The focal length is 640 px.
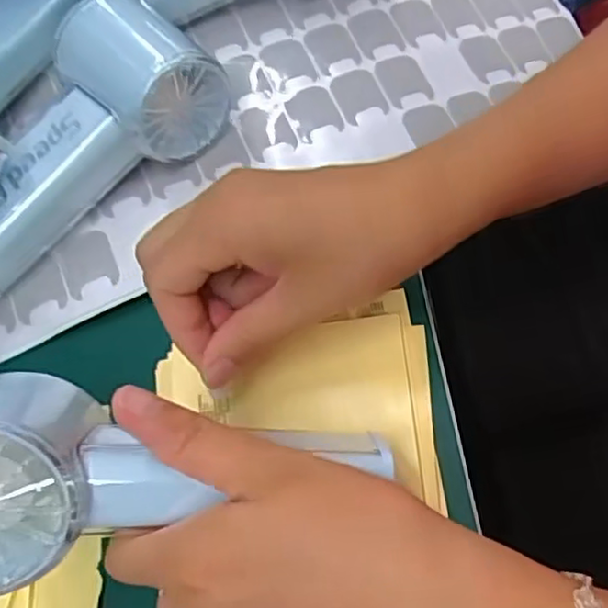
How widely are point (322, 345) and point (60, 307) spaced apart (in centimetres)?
12.7

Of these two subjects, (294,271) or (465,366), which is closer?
(294,271)

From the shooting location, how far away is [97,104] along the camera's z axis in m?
0.33

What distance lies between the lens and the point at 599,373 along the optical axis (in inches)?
15.94

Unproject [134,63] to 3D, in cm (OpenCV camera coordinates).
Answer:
(-7.0, -10.6, 32.6)

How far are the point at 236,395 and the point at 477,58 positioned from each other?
23.4 cm

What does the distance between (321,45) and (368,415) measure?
216mm

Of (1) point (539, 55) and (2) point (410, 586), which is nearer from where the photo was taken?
(2) point (410, 586)

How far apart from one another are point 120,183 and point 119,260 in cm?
4.1

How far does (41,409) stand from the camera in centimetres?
24.4

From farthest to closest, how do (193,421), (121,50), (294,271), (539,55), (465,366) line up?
(465,366), (539,55), (121,50), (294,271), (193,421)

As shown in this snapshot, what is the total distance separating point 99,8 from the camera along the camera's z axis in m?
0.33

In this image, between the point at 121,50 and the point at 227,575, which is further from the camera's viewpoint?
the point at 121,50

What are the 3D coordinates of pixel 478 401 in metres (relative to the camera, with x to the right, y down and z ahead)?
(0.122, 0.069, 0.424)

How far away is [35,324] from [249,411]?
4.49 inches

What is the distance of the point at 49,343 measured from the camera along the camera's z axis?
33.5cm

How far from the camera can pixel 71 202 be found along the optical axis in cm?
34.5

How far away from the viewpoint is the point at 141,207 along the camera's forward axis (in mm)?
352

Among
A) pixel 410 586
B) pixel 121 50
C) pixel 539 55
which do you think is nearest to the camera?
pixel 410 586

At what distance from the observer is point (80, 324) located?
0.33 meters

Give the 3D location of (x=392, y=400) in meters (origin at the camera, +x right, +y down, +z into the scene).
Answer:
(0.042, 0.045, 0.286)

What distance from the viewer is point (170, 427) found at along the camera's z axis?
0.671ft

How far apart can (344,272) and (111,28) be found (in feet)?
0.55
